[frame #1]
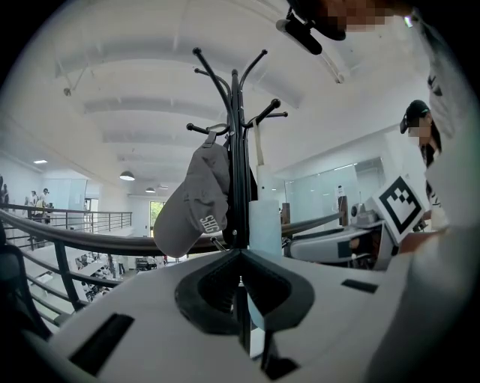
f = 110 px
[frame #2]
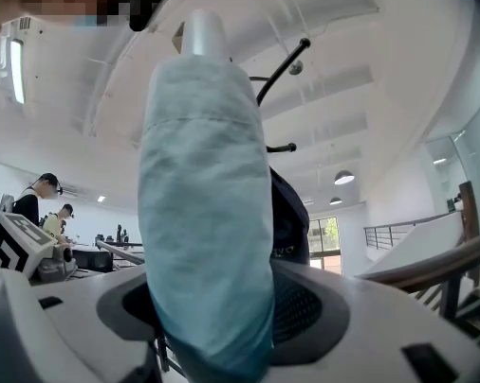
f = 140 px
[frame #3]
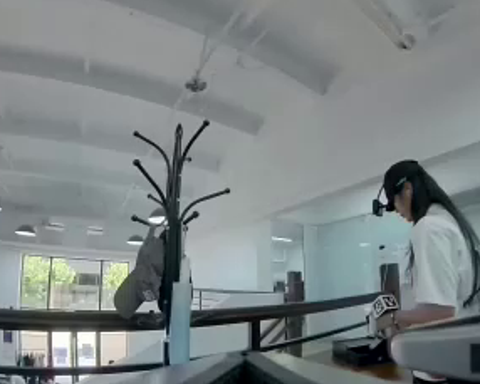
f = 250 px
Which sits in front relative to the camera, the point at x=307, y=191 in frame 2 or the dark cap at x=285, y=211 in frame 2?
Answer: The dark cap at x=285, y=211 in frame 2, by the look of it.
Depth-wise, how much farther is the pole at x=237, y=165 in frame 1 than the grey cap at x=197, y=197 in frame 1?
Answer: Close to 0.07 metres.
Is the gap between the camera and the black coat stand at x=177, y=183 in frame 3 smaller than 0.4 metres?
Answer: No.
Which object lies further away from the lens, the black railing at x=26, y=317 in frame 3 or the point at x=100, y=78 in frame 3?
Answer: Looks like the point at x=100, y=78 in frame 3.
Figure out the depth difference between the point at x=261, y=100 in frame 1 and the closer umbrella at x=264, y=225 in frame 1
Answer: Around 2.11 metres deeper.
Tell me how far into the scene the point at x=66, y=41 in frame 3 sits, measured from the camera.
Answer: I'd estimate 2.52 metres.
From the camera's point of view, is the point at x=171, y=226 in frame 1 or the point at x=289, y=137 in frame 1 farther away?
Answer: I think the point at x=289, y=137 in frame 1.
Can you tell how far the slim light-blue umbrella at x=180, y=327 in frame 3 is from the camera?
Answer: The depth is 0.68 metres.
